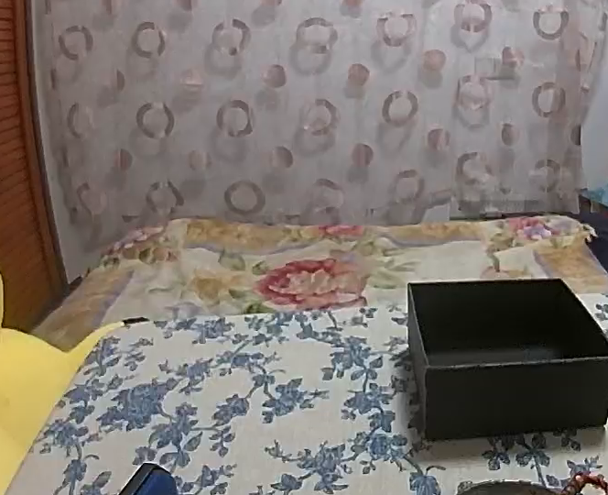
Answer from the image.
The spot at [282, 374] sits 0.43 metres from the camera.
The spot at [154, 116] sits 2.18 metres from the camera.
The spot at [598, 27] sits 2.00 metres from the camera.
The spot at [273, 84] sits 2.15 metres from the camera.
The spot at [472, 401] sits 0.32 metres from the camera.
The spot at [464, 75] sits 2.12 metres from the camera.
